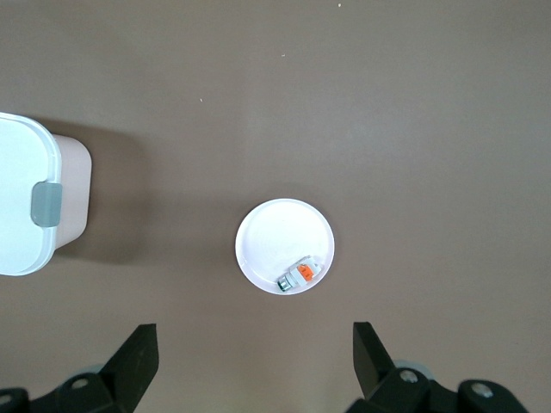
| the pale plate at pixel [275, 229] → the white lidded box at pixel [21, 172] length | 0.406m |
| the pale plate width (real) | 0.186m |
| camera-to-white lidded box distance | 0.473m |
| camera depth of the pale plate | 0.627m |
